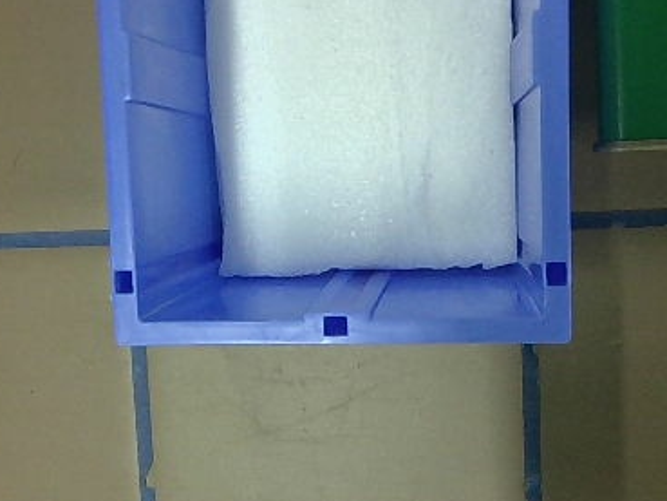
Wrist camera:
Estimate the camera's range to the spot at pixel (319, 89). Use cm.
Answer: Roughly 45.9 cm.
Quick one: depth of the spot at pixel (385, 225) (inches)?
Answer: Roughly 18.1 in.
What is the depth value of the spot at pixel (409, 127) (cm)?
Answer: Roughly 45.4 cm.
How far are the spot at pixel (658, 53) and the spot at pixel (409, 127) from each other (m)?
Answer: Roughly 0.131 m.
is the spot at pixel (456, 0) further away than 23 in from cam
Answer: Nope.
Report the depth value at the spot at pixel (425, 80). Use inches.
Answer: Roughly 17.7 in.
